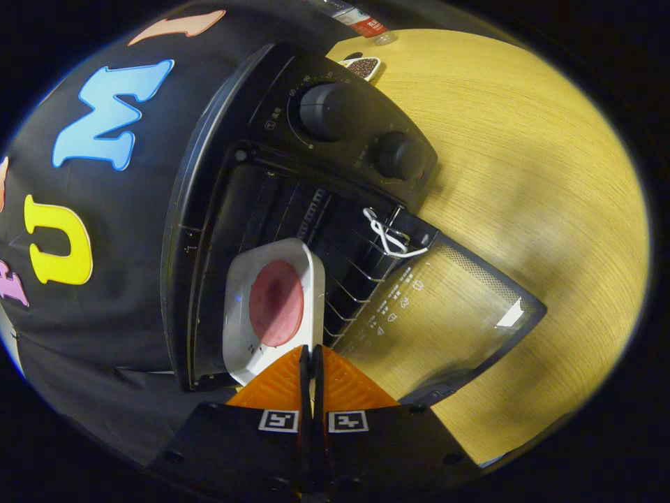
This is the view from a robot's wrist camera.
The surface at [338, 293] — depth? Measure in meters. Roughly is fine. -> 0.21 m
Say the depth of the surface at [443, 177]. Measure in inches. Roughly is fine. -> 8 in
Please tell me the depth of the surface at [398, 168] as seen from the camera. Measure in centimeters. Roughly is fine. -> 13 cm
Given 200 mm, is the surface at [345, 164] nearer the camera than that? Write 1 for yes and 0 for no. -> 1
